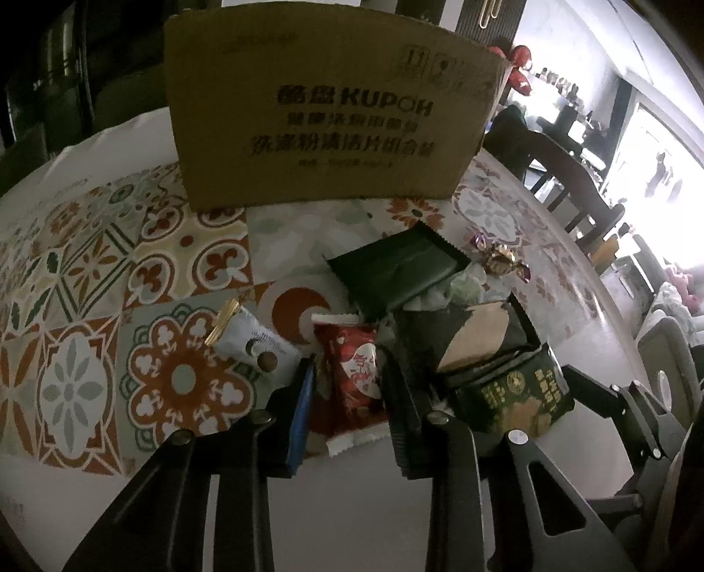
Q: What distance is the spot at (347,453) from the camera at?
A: 10.9 cm.
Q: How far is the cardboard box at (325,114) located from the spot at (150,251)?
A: 15.0 cm.
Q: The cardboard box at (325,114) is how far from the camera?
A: 13.8 cm.
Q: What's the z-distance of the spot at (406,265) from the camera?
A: 16.1 cm.
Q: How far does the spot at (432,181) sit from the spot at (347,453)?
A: 21.3 cm.
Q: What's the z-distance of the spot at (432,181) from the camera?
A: 21.0 cm.
